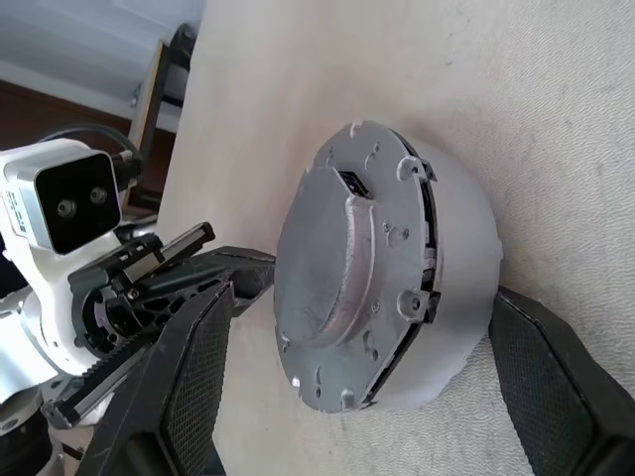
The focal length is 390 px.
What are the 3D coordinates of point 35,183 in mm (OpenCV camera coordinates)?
(-106, -21, 146)

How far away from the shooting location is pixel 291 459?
0.189 metres

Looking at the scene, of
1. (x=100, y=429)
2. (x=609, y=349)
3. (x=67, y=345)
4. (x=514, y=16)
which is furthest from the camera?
(x=67, y=345)

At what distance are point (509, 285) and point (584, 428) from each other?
0.050 meters

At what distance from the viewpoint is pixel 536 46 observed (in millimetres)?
112

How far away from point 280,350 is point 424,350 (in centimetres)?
6.3

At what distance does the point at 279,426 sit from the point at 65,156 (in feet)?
0.540

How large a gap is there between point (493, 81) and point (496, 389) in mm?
93

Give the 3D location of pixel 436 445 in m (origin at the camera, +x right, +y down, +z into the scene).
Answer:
(0.037, 0.063, 0.116)

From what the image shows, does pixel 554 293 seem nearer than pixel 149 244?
Yes

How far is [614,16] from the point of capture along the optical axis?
0.313 feet

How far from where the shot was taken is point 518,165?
0.362 ft

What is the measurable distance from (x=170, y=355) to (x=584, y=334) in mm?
93

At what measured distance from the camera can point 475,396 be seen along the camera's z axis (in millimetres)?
108

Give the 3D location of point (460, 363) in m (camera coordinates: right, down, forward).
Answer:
(0.035, 0.030, 0.092)

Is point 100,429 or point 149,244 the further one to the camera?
point 149,244

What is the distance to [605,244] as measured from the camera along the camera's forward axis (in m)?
0.090

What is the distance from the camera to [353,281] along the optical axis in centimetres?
9.8

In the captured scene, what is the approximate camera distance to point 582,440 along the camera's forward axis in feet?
0.202

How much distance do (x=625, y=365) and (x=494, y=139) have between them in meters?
0.069

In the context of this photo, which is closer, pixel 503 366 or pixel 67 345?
pixel 503 366

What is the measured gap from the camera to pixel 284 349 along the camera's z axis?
0.135 meters

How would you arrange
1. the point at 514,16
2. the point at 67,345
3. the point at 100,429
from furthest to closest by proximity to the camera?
the point at 67,345
the point at 514,16
the point at 100,429
